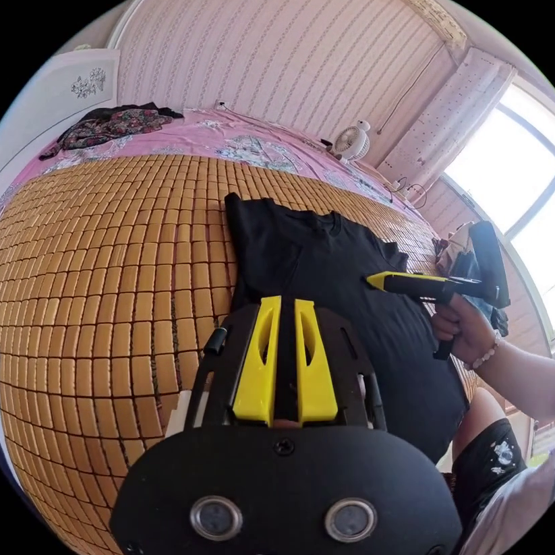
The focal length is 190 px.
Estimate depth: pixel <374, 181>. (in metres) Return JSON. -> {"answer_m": 1.101}
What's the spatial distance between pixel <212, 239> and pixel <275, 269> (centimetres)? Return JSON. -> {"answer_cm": 11.0}
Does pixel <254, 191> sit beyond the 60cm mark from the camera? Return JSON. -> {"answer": false}
